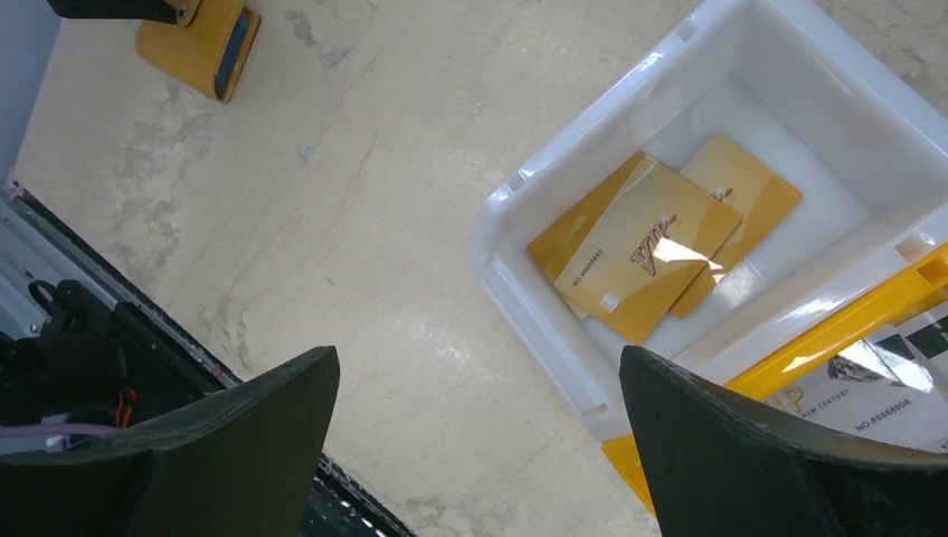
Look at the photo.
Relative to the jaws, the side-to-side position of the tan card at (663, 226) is 0.098 m to the right.
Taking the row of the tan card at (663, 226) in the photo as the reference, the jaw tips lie below it.
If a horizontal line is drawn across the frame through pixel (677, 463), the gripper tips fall above it.
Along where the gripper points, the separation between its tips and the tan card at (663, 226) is 0.113 m.
